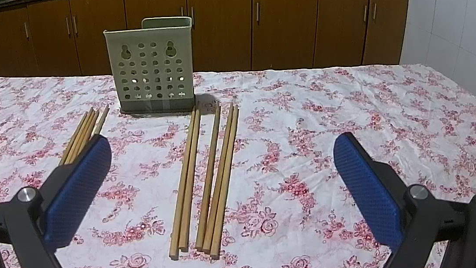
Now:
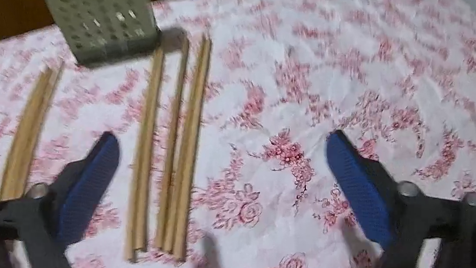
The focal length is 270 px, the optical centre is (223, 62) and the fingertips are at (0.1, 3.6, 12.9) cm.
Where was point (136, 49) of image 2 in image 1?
[176, 107]
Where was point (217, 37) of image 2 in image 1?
[242, 107]
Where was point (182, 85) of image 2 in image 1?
[216, 138]
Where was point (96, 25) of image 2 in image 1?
[145, 82]
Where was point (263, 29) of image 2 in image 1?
[279, 104]
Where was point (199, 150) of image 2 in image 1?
[230, 184]
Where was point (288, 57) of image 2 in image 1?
[298, 125]
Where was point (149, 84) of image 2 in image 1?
[189, 135]
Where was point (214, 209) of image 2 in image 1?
[242, 223]
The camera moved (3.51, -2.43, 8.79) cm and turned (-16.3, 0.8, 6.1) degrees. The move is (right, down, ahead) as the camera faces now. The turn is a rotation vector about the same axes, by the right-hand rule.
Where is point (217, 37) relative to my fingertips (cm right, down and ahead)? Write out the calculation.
Same point in image 1: (242, 107)
Lens distortion: small
Without the rotation = (242, 107) rotated by (16.3, -0.8, -6.1) degrees = (239, 28)
Parallax in x = 239 − 217 = 22 px
Pixels from centre = 239 − 223 = 16 px
Depth = (focal length × move right − pixels from centre × move ahead) / parallax = (270 × 3.51 − 16 × 8.79) / 22 = (947.7 − 140.64) / 22 = 807.06 / 22 = 36.7 cm
Right of the camera = (x − centre x) × depth / focal length = (217 − 223) × 36.7 / 270 = -0.8 cm
Down from the camera = (y − centre y) × depth / focal length = (37 − 62) × 36.7 / 270 = -3.4 cm
From the fingertips = (right, down, depth) − fingertips = (-0.8, -3.4, 36.7) − (0.1, 3.6, 12.9) = (-0.9, -7.0, 23.8) cm
Between the fingers? no
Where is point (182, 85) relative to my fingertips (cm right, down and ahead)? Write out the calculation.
Same point in image 1: (216, 138)
Lens distortion: small
Without the rotation = (216, 138) rotated by (16.3, -0.8, -6.1) degrees = (216, 60)
Parallax in x = 216 − 182 = 34 px
Pixels from centre = 216 − 223 = -7 px
Depth = (focal length × move right − pixels from centre × move ahead) / parallax = (270 × 3.51 − (-7) × 8.79) / 34 = (947.7 − (-61.53)) / 34 = 1009.23 / 34 = 29.7 cm
Right of the camera = (x − centre x) × depth / focal length = (182 − 223) × 29.7 / 270 = -4.5 cm
Down from the camera = (y − centre y) × depth / focal length = (85 − 62) × 29.7 / 270 = 2.5 cm
From the fingertips = (right, down, depth) − fingertips = (-4.5, 2.5, 29.7) − (0.1, 3.6, 12.9) = (-4.6, -1.1, 16.8) cm
Between the fingers? no
